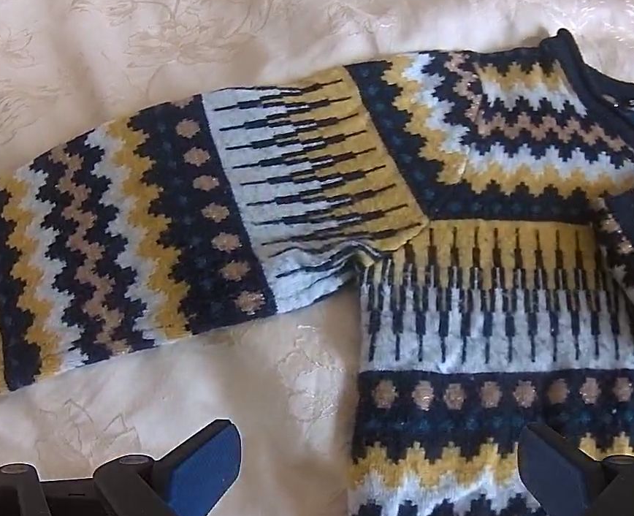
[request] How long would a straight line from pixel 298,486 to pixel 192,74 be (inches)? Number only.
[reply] 9.9
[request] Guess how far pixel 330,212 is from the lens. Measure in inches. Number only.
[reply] 11.0
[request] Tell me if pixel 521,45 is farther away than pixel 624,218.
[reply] Yes.
